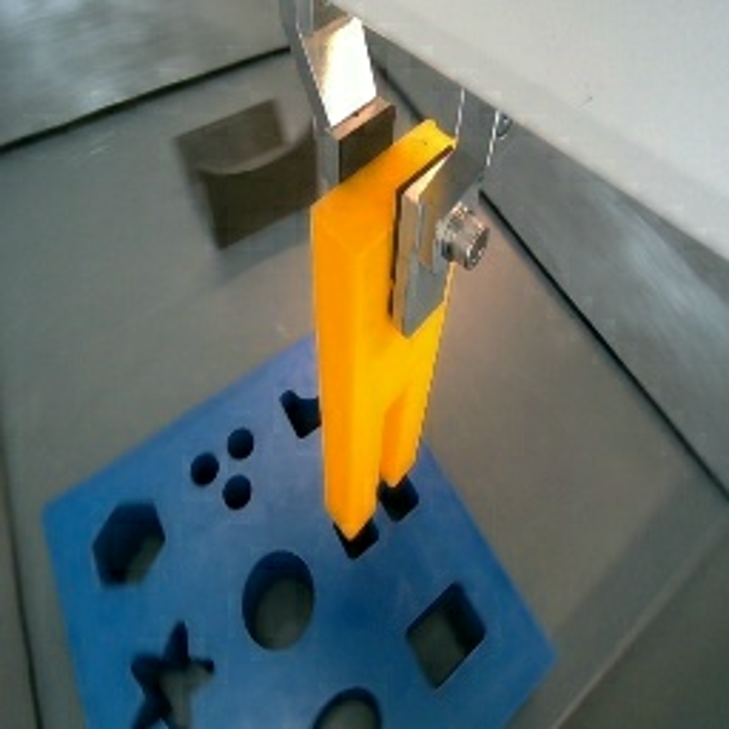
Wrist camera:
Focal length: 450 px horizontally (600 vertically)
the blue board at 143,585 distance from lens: 0.263 m
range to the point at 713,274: 0.371 m
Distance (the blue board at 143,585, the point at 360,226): 0.231 m
